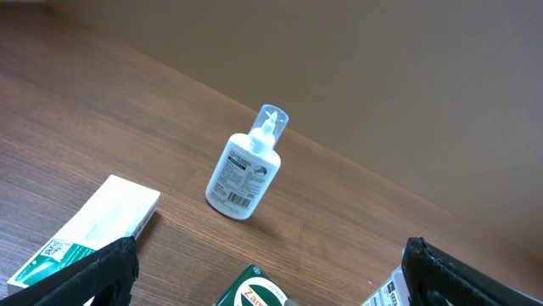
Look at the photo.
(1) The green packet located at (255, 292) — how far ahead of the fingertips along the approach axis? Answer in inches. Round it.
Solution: about 4 inches
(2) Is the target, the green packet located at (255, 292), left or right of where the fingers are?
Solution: left
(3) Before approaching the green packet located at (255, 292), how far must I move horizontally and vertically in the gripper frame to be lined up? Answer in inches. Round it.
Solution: left 1 inch, then down 6 inches
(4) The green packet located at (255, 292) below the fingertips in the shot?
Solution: yes
